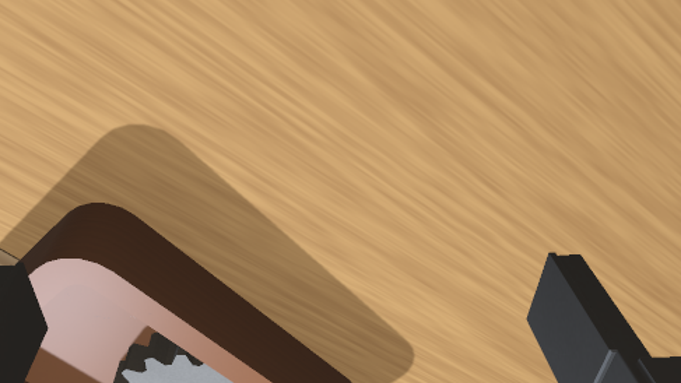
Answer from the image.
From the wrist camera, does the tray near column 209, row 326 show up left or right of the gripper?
Left.

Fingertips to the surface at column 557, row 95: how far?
8.6 cm.

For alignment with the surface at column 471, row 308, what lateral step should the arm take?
Right 5.7 cm.

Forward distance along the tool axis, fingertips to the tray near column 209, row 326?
3.6 cm.

